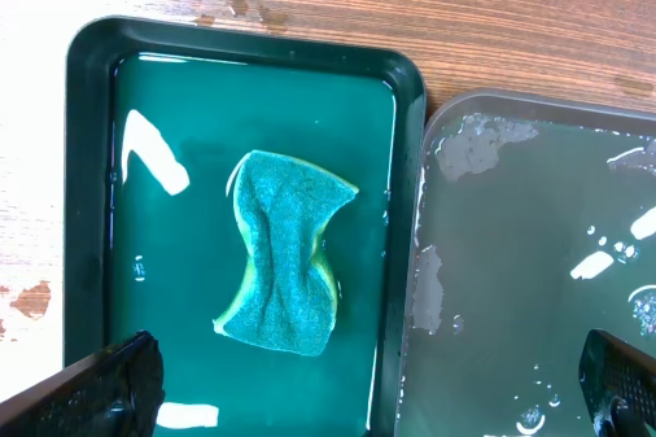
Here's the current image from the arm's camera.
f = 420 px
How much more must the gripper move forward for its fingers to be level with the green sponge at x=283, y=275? 5.1 in
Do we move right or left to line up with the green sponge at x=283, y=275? left
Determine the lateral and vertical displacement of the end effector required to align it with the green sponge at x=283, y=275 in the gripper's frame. 2.0 in to the left, 2.8 in down
